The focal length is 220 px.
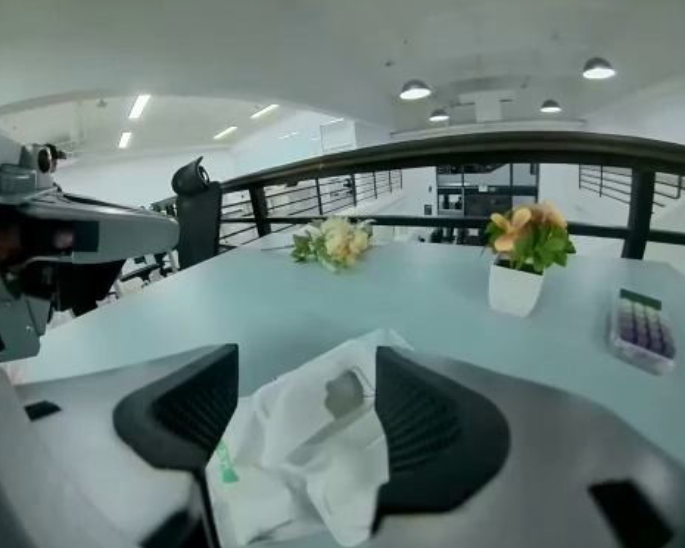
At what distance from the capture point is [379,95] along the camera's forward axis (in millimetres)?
4105

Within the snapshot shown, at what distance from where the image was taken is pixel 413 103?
462.1cm

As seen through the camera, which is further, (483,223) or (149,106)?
(149,106)

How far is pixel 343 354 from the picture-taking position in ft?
0.57

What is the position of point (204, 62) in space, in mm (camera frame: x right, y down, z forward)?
(-1511, -2379, 1529)

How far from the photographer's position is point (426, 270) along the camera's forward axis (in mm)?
413

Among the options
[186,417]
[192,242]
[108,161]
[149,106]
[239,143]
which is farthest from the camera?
[239,143]

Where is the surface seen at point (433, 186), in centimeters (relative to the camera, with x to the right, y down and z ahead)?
(275.2, -250.1, 610.0)

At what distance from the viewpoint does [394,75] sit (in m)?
3.46

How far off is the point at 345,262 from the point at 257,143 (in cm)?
645.5

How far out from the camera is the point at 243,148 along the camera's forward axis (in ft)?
17.54

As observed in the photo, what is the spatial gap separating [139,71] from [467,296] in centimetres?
305.6

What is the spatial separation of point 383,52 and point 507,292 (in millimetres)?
4563

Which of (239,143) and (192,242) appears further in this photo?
(239,143)

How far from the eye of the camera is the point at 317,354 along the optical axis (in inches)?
9.71

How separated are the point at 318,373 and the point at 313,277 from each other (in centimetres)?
28.4

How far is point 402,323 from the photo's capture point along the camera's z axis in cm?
28.5

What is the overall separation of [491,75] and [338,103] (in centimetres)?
350.3

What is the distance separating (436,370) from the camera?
71mm

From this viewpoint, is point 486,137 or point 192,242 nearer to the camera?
point 486,137

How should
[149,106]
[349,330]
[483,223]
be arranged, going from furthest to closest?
[149,106], [483,223], [349,330]

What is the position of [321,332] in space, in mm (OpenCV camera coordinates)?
(-25, 74, 281)

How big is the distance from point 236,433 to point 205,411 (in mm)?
113
